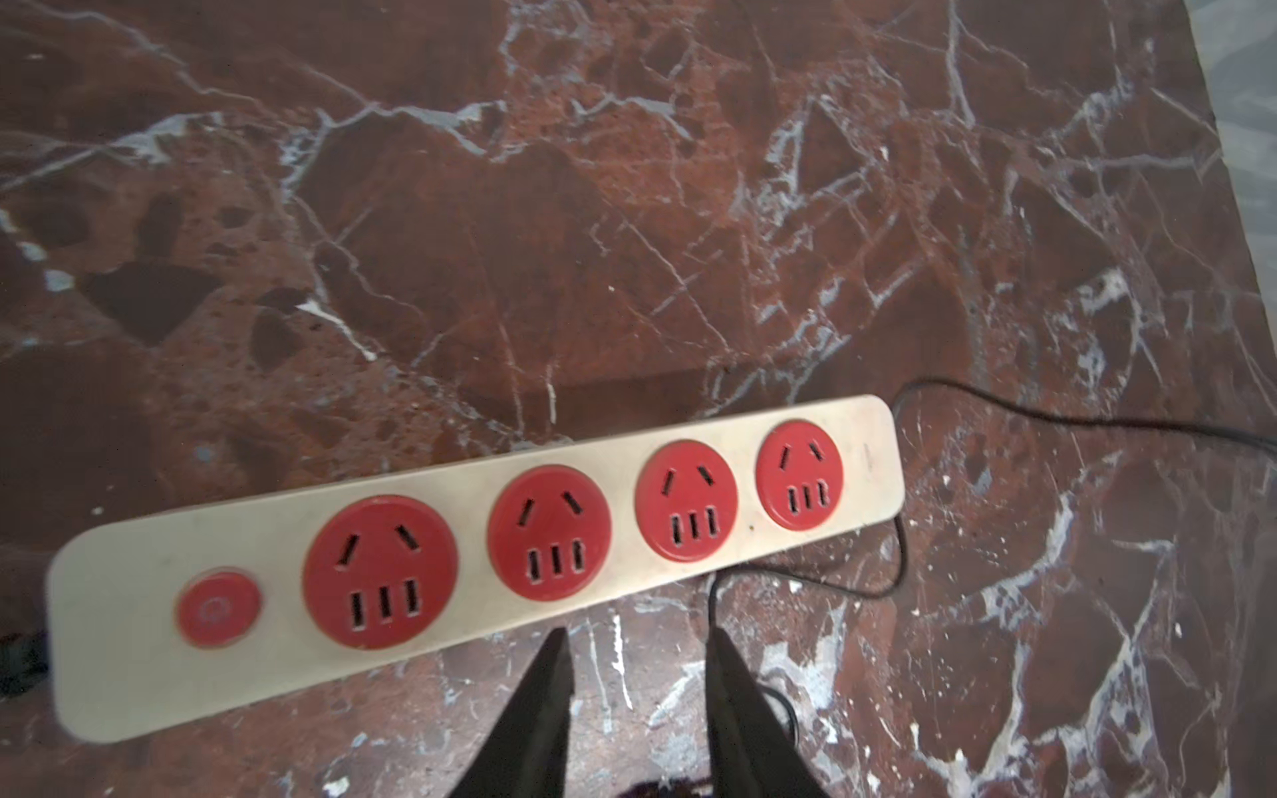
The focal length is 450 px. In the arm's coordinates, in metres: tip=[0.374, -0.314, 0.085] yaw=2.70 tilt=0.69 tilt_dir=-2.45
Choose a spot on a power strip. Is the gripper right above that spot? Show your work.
Power strip: pixel (143, 677)
Where the gripper would land: (589, 595)
Error right in the picture ~ -0.104 m
Error up in the picture ~ -0.008 m
Picture right, in the arm's axes = (cos(yaw), sin(yaw)) = (cos(2.70), sin(2.70)) = (-0.904, 0.427)
Picture up, in the arm's axes = (-sin(yaw), cos(yaw)) = (-0.427, -0.904)
Move = error right * picture right + error up * picture up = -0.104 * (-0.904, 0.427) + (-0.008) * (-0.427, -0.904) = (0.097, -0.037) m
New position = tip + move = (0.374, -0.314) + (0.097, -0.037) = (0.471, -0.351) m
Length of the move = sqrt(0.097**2 + (-0.037)**2) = 0.104 m
Lined up (within 0.02 m)? 0.104 >= 0.02, so no
